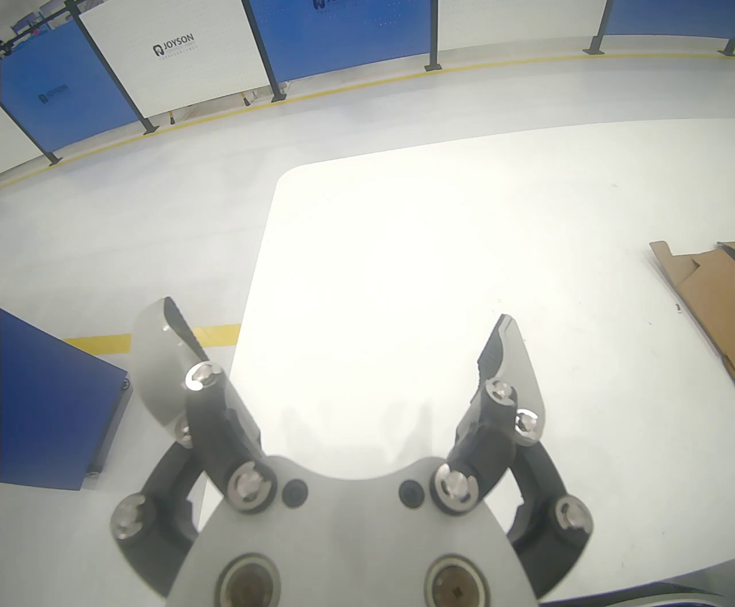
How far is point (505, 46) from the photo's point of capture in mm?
2250

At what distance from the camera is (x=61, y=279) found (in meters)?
1.66

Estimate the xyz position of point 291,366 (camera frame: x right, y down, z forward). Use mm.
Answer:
(-71, 68, 299)

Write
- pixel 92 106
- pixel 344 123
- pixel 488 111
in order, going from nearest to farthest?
1. pixel 488 111
2. pixel 344 123
3. pixel 92 106

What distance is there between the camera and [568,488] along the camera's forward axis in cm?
20.0

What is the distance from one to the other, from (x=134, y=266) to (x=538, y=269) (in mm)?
1996

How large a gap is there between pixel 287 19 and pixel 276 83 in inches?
20.79

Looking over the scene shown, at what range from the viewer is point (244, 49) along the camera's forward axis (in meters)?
2.27

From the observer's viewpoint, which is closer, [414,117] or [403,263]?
[403,263]

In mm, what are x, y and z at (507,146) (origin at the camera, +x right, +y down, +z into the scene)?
(259, -269, 459)

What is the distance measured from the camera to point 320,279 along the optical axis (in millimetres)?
362

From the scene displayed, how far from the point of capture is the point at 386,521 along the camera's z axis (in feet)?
0.18

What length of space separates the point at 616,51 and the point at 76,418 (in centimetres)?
440.5

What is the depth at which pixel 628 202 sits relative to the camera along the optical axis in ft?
1.15

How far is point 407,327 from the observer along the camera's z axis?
302 millimetres

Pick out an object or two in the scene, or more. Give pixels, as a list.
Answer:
- carton (703, 286)

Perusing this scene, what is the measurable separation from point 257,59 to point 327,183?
2.85 metres

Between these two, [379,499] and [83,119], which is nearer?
[379,499]
